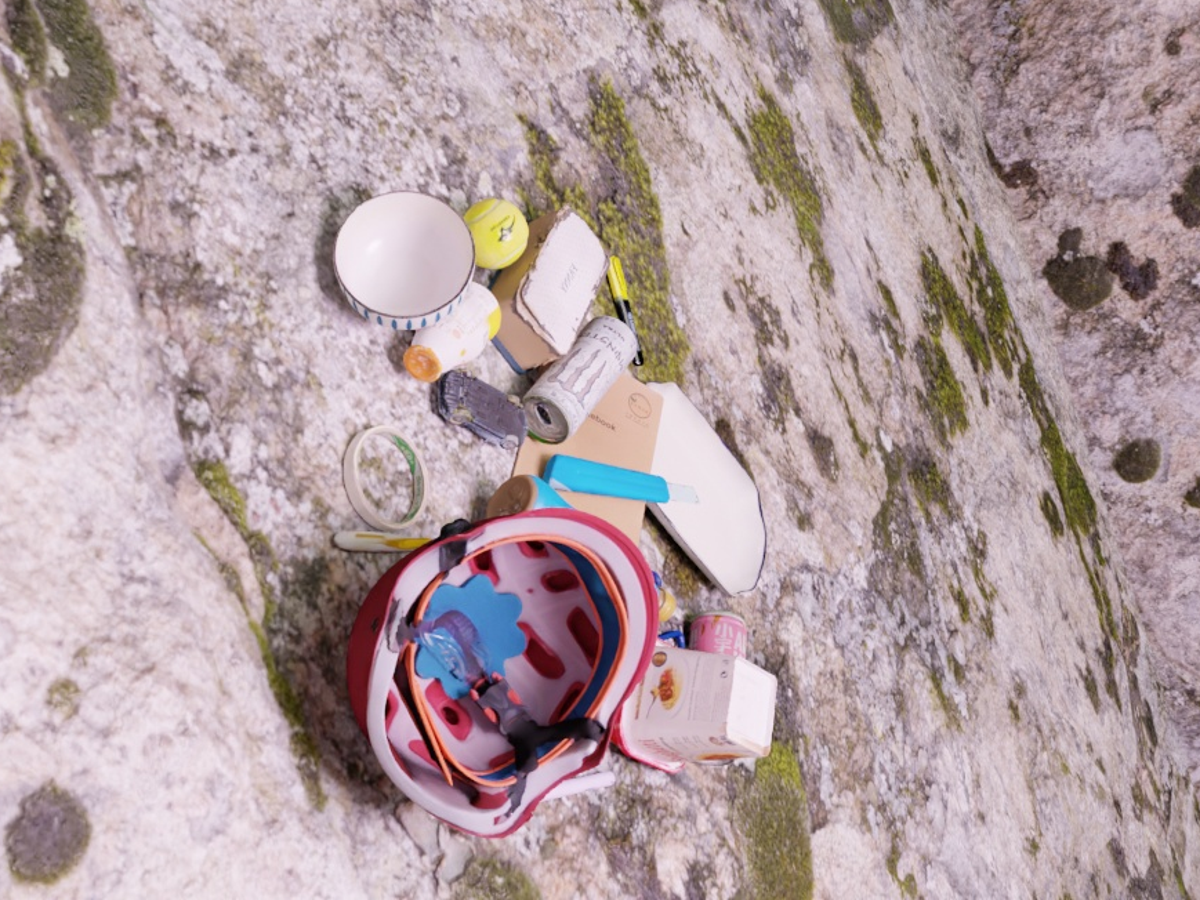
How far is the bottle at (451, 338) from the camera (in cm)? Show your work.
Endpoints: (410, 375), (495, 297)
Actual size ≈ 10.0 cm
Size in the image = √((495 - 410)² + (375 - 297)²) = 115 px
Focal length ≈ 1270 px
Depth = focal length × actual size / size in the image = 1270 × 10.0 / 115 = 110.4 cm
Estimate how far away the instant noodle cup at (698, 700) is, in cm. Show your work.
Endpoints: (621, 711), (774, 710)
Actual size ≈ 14.2 cm
Size in the image = √((774 - 621)² + (711 - 710)²) = 153 px
Depth = focal length × actual size / size in the image = 1270 × 14.2 / 153 = 117.9 cm
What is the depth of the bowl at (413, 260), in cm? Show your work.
Endpoints: (333, 260), (473, 260)
Actual size ≈ 11.7 cm
Size in the image = 473 - 333 = 140 px
Depth = focal length × actual size / size in the image = 1270 × 11.7 / 140 = 106.1 cm
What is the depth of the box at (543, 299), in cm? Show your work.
Endpoints: (586, 221), (506, 360)
Actual size ≈ 15.6 cm
Size in the image = √((586 - 506)² + (360 - 221)²) = 160 px
Depth = focal length × actual size / size in the image = 1270 × 15.6 / 160 = 123.8 cm
